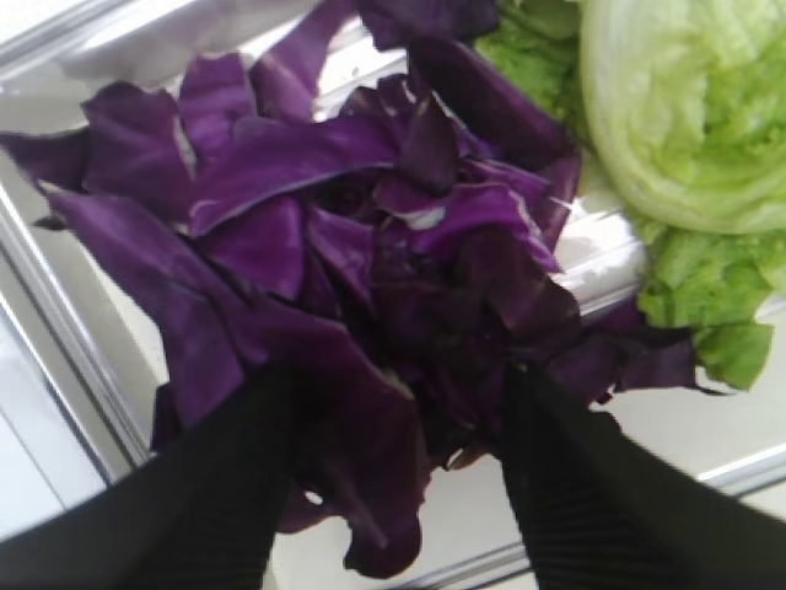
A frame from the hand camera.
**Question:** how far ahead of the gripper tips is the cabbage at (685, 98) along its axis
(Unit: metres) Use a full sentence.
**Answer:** For the fingertips to be even with the cabbage at (685, 98), the arm must advance 0.022 m.

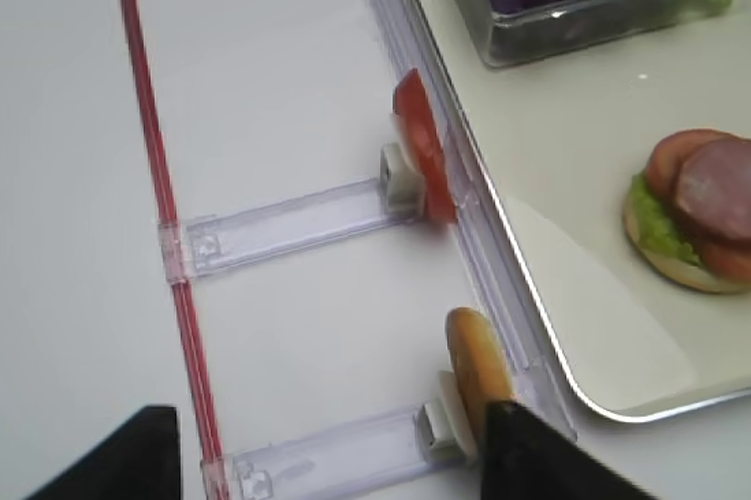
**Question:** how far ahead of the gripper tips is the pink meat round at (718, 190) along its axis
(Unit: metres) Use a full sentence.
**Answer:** For the fingertips to be even with the pink meat round at (718, 190), the arm must advance 0.236 m.

